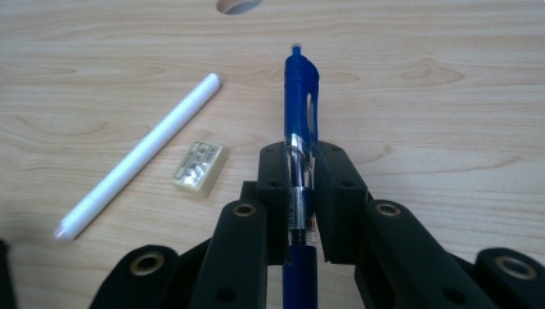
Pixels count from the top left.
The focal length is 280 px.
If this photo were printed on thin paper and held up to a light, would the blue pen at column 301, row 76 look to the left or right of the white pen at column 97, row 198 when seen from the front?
Right.
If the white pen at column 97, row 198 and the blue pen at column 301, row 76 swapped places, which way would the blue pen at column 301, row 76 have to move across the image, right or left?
Left.
